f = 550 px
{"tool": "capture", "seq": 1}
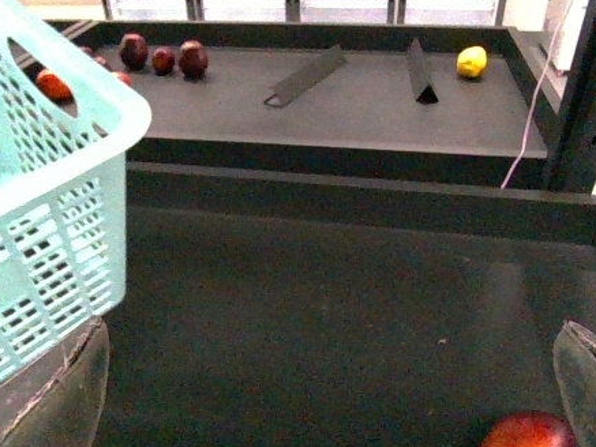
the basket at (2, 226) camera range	279 mm
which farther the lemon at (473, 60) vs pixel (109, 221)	the lemon at (473, 60)
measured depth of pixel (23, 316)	366 mm
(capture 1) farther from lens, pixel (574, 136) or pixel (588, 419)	pixel (574, 136)
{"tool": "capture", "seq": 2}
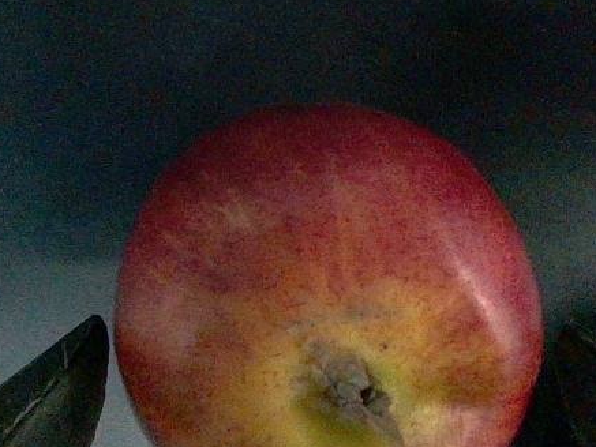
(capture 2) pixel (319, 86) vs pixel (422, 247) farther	pixel (319, 86)
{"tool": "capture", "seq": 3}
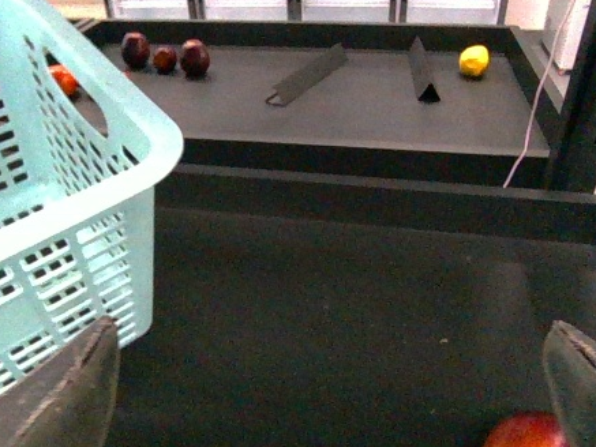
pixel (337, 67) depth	1374 mm
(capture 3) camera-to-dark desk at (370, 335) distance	634 mm
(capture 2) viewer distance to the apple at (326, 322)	71 mm
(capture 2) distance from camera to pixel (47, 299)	132 mm
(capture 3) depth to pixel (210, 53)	1480 mm
